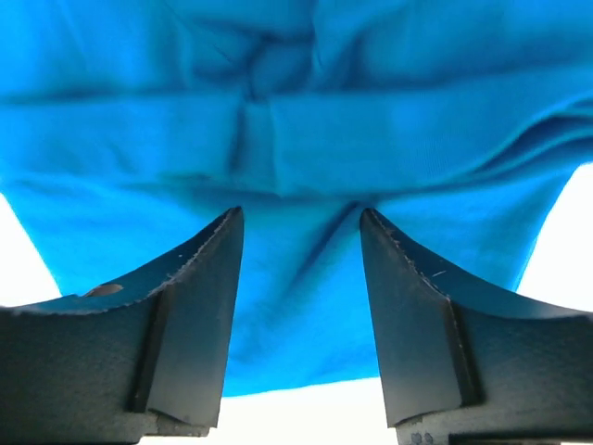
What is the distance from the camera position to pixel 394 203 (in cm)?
15.9

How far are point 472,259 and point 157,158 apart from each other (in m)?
0.149

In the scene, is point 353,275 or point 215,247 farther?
point 353,275

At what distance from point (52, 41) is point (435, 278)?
0.535 feet

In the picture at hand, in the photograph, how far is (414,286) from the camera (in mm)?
90

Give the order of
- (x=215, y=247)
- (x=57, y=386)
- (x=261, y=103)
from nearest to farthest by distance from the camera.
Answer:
(x=57, y=386), (x=215, y=247), (x=261, y=103)

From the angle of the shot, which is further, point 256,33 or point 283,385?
point 283,385

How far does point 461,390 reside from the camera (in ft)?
0.216

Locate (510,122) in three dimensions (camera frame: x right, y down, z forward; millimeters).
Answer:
(83, -43, 141)

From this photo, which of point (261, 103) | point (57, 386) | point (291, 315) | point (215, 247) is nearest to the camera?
point (57, 386)

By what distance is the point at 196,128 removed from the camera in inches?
5.89

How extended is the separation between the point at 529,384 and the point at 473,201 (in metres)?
0.121

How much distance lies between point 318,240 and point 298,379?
92 mm

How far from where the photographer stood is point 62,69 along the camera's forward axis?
145 mm

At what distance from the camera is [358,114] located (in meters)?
0.145

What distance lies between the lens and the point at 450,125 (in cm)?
14.5

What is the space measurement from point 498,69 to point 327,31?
0.225 feet

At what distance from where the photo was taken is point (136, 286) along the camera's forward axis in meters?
0.080

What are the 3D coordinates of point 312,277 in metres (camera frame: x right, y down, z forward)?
(0.006, 0.022, 0.179)

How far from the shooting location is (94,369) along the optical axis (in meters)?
0.058

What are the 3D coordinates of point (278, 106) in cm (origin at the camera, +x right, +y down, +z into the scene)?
(-0.9, -5.0, 14.5)

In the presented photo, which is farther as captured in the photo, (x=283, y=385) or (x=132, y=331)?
(x=283, y=385)

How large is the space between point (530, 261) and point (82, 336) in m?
0.186
